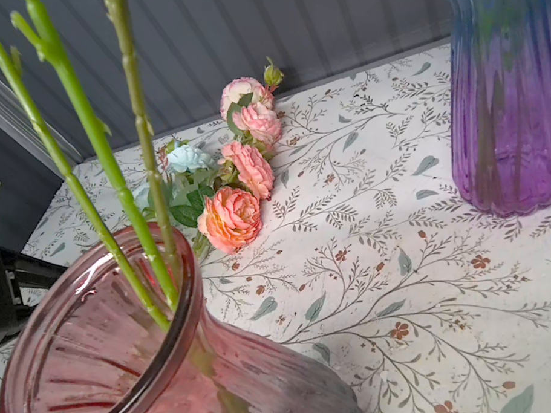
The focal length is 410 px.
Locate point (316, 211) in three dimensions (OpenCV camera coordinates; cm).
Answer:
(5.0, 0.8, 47.7)

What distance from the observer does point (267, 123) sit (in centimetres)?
57.4

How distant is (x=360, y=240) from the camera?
415mm

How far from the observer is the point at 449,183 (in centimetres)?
40.2

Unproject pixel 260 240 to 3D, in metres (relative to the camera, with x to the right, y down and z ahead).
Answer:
(-0.015, 0.040, 0.494)

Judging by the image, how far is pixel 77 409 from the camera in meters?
0.19

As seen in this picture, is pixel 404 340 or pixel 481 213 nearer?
pixel 404 340

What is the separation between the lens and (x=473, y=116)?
0.980ft

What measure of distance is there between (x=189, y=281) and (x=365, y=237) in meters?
0.28

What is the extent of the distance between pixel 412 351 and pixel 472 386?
5.5 cm

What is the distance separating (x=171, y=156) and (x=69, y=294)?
368 mm

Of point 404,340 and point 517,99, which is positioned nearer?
point 517,99

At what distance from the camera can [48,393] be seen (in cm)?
18.7

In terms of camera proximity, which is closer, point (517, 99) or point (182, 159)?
point (517, 99)

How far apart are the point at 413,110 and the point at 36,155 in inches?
30.34

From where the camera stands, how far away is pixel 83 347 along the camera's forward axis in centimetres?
20.8

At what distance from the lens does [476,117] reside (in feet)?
0.97
